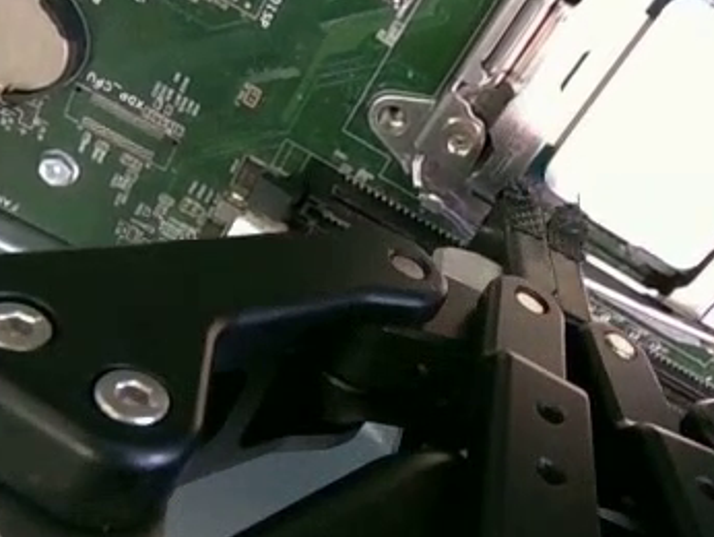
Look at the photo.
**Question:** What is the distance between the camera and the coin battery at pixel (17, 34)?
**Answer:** about 15.6 centimeters

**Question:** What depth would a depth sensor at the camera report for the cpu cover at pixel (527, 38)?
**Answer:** about 14.3 centimeters

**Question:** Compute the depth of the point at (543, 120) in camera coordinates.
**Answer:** about 14.8 centimeters

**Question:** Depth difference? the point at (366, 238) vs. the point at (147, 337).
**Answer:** about 3.4 centimeters

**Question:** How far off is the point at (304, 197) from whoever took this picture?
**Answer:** about 15.6 centimeters

